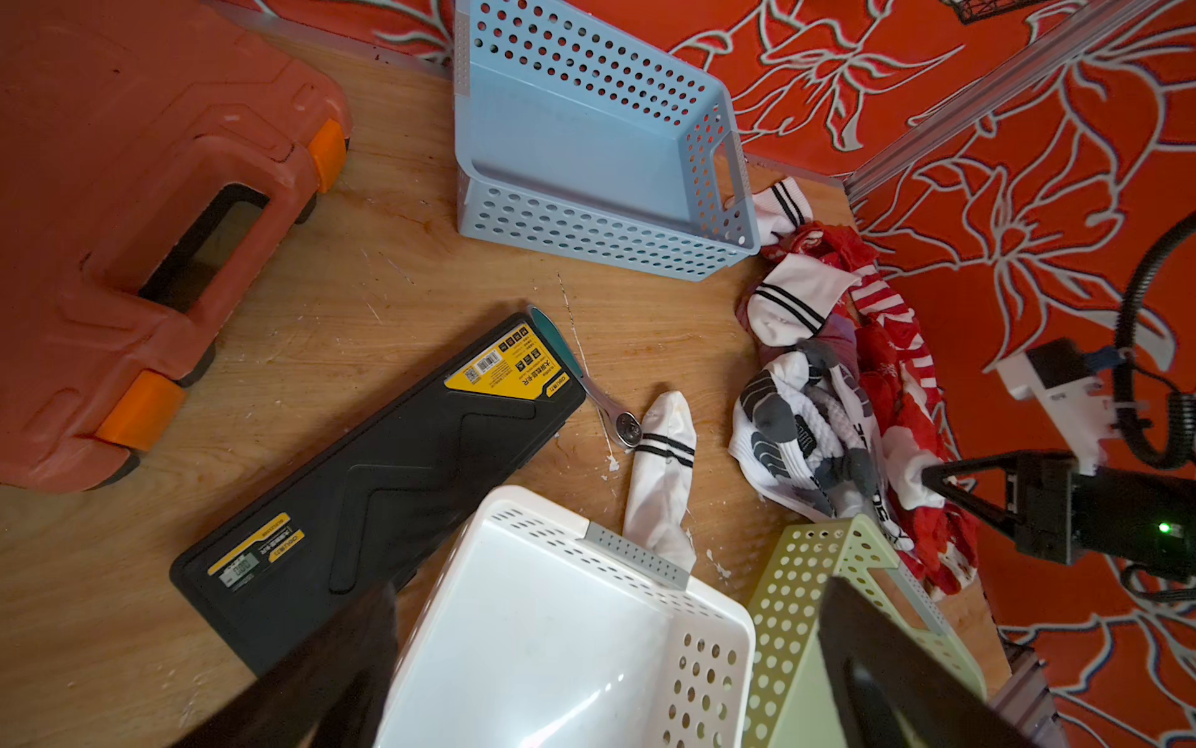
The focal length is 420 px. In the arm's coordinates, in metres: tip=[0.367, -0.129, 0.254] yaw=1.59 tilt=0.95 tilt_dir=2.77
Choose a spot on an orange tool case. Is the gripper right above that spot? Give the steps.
Orange tool case: pixel (131, 258)
Where the gripper would land: (448, 563)
Error right in the image ≈ -0.180 m
Error up in the image ≈ 0.139 m
Image right, in the arm's axes = (cos(yaw), sin(yaw)) = (cos(1.59), sin(1.59)) = (-0.019, 1.000)
Image up, in the arm's axes = (-sin(yaw), cos(yaw)) = (-1.000, -0.019)
Move = error right × image right + error up × image up = -0.180 × (-0.019, 1.000) + 0.139 × (-1.000, -0.019) = (-0.136, -0.183) m
New position = tip + move = (0.367, -0.129) + (-0.136, -0.183) = (0.231, -0.312) m
Length of the move = √((-0.136)² + (-0.183)²) = 0.228 m
Lined up (within 0.02 m)? 0.228 ≥ 0.02, so no
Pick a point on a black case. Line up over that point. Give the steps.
Black case: pixel (387, 480)
Where the gripper would land: (448, 563)
Error right in the image ≈ -0.045 m
Error up in the image ≈ 0.047 m
Image right, in the arm's axes = (cos(yaw), sin(yaw)) = (cos(1.59), sin(1.59)) = (-0.019, 1.000)
Image up, in the arm's axes = (-sin(yaw), cos(yaw)) = (-1.000, -0.019)
Move = error right × image right + error up × image up = -0.045 × (-0.019, 1.000) + 0.047 × (-1.000, -0.019) = (-0.046, -0.046) m
New position = tip + move = (0.367, -0.129) + (-0.046, -0.046) = (0.321, -0.175) m
Length of the move = √((-0.046)² + (-0.046)²) = 0.065 m
Lined up already (within 0.02 m)? 0.065 ≥ 0.02, so no
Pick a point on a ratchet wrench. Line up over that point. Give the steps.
Ratchet wrench: pixel (608, 401)
Where the gripper would land: (448, 563)
Error right in the image ≈ 0.118 m
Error up in the image ≈ 0.120 m
Image right, in the arm's axes = (cos(yaw), sin(yaw)) = (cos(1.59), sin(1.59)) = (-0.019, 1.000)
Image up, in the arm's axes = (-sin(yaw), cos(yaw)) = (-1.000, -0.019)
Move = error right × image right + error up × image up = 0.118 × (-0.019, 1.000) + 0.120 × (-1.000, -0.019) = (-0.122, 0.116) m
New position = tip + move = (0.367, -0.129) + (-0.122, 0.116) = (0.245, -0.013) m
Length of the move = √((-0.122)² + 0.116²) = 0.168 m
Lined up already (within 0.02 m)? 0.168 ≥ 0.02, so no
